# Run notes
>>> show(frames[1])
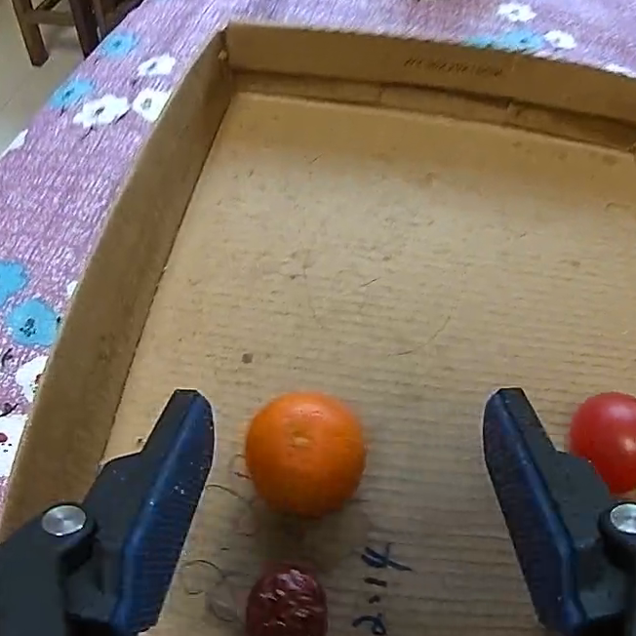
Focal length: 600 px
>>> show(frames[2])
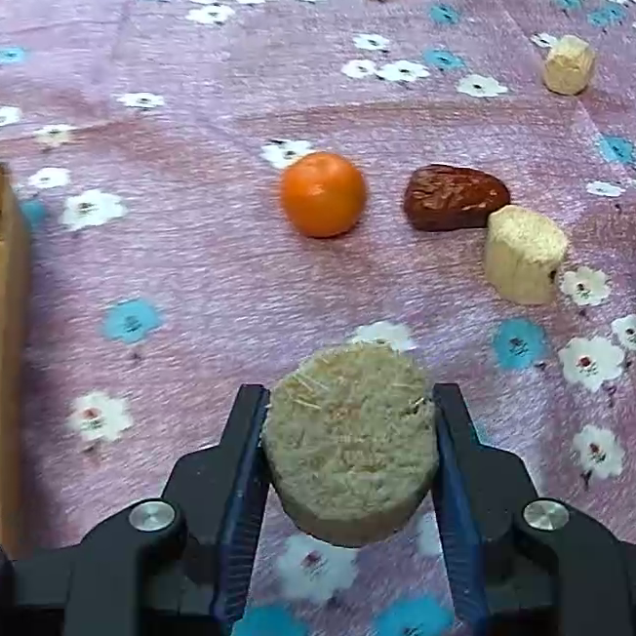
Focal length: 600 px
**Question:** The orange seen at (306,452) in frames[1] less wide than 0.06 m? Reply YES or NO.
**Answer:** YES.

